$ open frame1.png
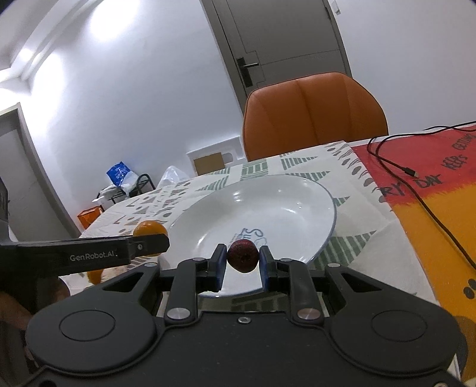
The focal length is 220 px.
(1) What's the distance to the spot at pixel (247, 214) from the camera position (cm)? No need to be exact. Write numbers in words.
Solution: Thirty-one centimetres.
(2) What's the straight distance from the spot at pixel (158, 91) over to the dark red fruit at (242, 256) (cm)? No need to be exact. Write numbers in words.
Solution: One hundred eighty-two centimetres.
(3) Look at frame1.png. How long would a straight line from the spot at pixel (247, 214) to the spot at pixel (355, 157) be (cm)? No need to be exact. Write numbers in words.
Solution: Twenty centimetres.
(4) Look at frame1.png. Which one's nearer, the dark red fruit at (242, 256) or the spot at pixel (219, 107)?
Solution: The dark red fruit at (242, 256).
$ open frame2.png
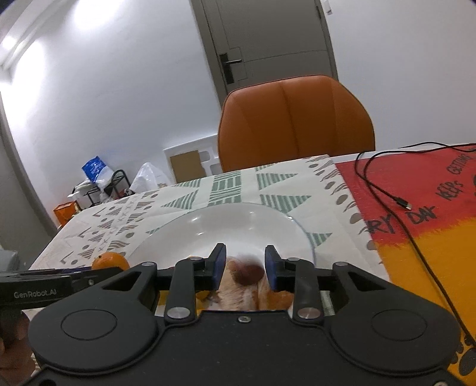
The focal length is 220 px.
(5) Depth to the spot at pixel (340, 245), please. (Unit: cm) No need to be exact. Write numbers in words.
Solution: Twenty-one centimetres.
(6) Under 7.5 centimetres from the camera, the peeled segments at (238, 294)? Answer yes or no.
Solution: No.
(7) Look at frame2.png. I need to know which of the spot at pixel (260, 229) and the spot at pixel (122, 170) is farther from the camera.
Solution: The spot at pixel (122, 170).
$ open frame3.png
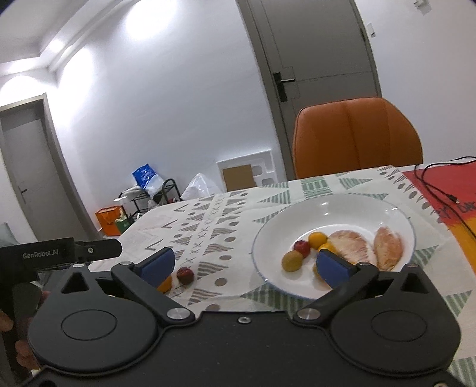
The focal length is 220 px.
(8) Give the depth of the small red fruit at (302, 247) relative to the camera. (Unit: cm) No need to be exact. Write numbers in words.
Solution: Twenty-seven centimetres.
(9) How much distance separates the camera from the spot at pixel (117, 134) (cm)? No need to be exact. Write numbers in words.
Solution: One hundred ninety-two centimetres.
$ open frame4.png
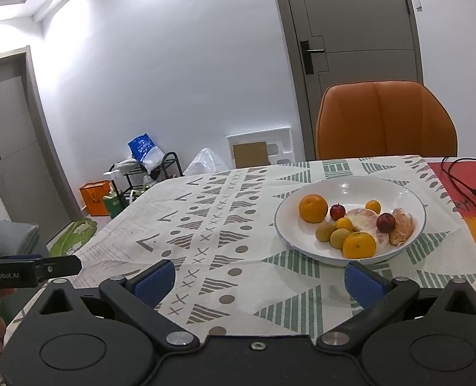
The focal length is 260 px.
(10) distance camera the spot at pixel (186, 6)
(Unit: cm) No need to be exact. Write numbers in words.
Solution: One hundred fifty-four centimetres.
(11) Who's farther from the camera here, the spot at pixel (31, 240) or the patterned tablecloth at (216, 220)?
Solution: The spot at pixel (31, 240).
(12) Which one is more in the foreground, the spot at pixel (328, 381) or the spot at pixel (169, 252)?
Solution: The spot at pixel (328, 381).
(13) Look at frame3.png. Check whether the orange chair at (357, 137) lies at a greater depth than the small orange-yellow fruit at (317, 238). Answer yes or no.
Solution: Yes.
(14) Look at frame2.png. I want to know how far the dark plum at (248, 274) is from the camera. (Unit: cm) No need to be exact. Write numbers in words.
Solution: Twenty centimetres.
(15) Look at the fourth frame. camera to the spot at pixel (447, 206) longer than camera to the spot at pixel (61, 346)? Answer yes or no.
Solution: Yes.
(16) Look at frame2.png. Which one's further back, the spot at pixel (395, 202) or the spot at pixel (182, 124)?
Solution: The spot at pixel (182, 124).
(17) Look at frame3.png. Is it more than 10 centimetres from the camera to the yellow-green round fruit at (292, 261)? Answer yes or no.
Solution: Yes.
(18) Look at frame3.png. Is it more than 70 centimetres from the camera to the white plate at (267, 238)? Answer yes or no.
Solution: No.
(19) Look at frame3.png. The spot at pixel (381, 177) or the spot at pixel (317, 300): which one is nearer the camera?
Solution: The spot at pixel (317, 300).
